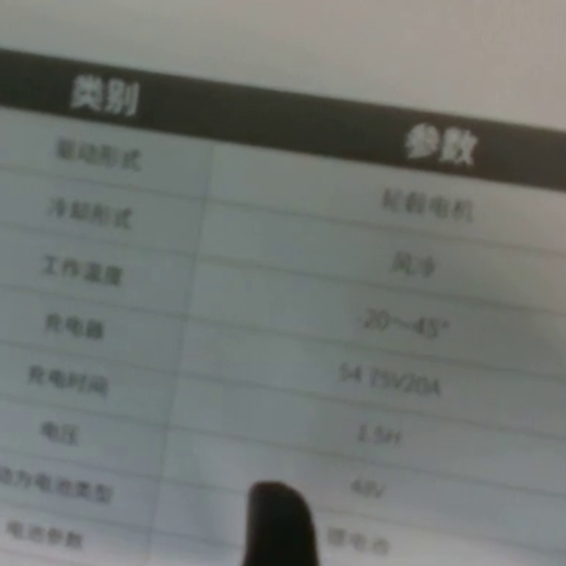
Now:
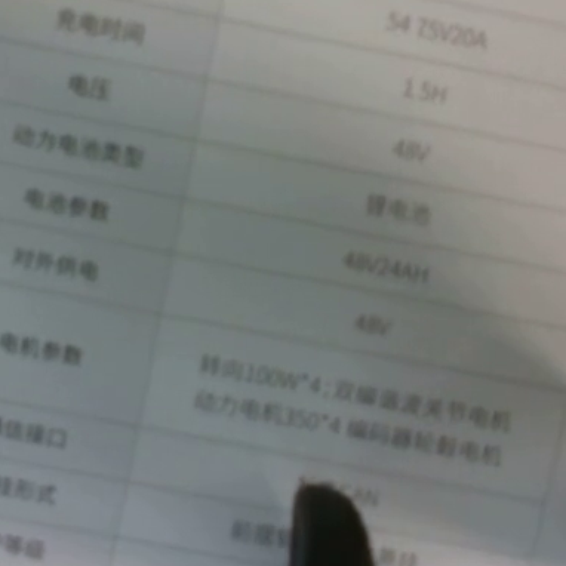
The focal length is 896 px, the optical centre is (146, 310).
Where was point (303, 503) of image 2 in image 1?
on the gripper
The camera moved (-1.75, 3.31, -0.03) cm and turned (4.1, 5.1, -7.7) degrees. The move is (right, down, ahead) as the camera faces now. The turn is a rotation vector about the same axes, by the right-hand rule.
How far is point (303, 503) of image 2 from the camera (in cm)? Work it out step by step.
Match in image 1: it moves with the camera, so can't triangulate
Estimated depth ≈ 11.2 cm
